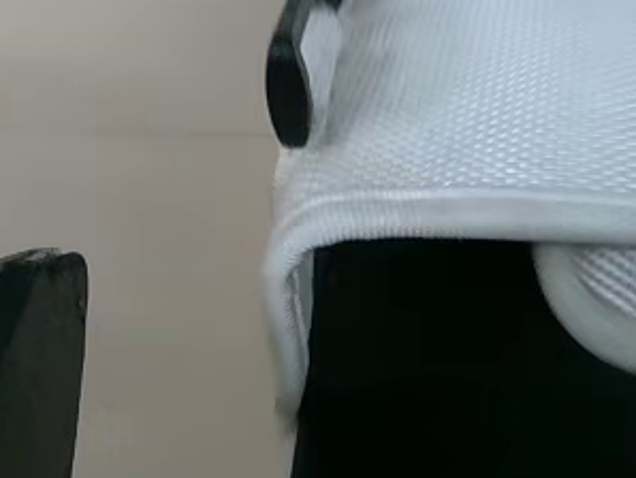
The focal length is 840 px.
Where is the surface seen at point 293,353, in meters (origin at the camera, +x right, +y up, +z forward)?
(-0.003, -0.014, 0.105)

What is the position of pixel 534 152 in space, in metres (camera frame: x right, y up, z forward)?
(0.026, 0.011, 0.104)

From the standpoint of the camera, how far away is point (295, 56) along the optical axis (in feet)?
0.323

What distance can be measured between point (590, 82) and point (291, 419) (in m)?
0.060

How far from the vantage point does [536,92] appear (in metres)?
0.113

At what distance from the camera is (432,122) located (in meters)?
0.109

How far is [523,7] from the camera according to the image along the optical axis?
0.427 ft

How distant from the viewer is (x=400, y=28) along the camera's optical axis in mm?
128

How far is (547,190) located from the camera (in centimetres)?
10.0

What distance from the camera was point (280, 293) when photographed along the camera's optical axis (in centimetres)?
10.3

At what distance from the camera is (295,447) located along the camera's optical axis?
102 mm

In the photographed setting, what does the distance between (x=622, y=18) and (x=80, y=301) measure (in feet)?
0.295

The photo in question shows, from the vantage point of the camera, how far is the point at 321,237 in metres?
0.103

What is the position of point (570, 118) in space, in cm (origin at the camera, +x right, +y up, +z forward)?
(3.2, 1.5, 10.9)

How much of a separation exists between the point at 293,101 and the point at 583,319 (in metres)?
0.047
